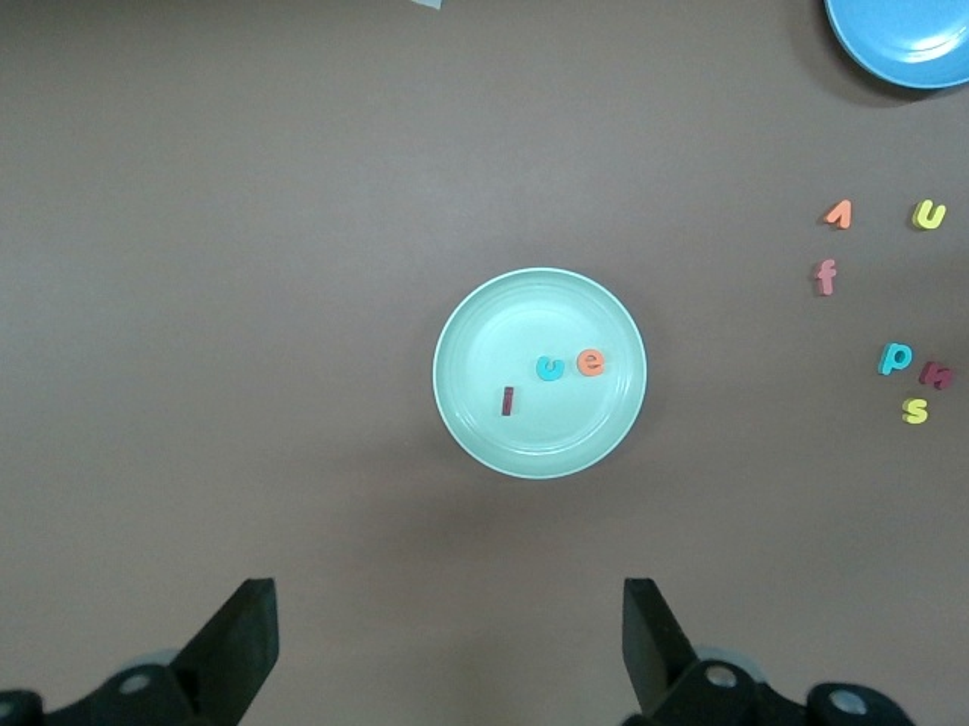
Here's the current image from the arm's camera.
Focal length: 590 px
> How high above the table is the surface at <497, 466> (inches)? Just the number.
1.0
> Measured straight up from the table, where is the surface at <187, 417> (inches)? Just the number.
0.0
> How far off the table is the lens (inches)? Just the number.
22.1
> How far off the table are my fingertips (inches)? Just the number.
16.0
